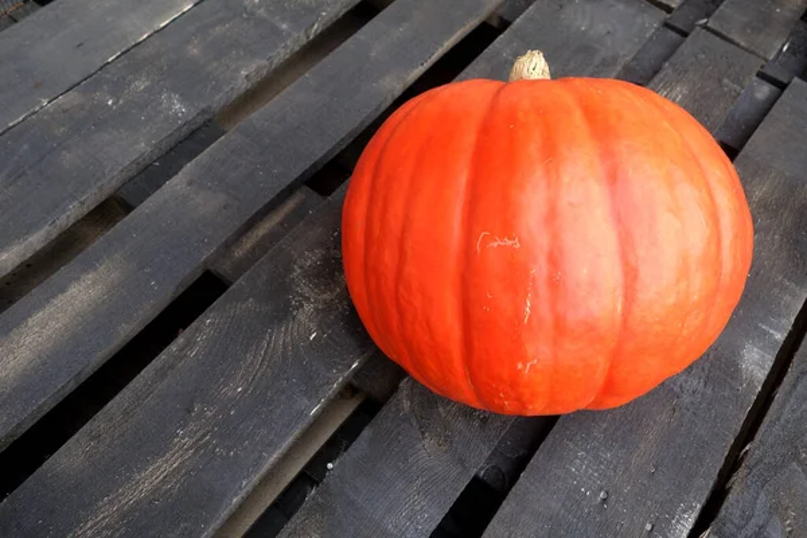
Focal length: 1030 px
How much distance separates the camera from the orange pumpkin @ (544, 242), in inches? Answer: ~29 inches.
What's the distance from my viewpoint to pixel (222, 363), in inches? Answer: ~35 inches.
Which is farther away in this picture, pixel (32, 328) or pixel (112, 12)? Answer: Pixel (112, 12).
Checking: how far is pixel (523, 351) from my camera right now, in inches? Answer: ~30 inches.
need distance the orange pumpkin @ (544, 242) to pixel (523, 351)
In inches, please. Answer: ~3 inches.
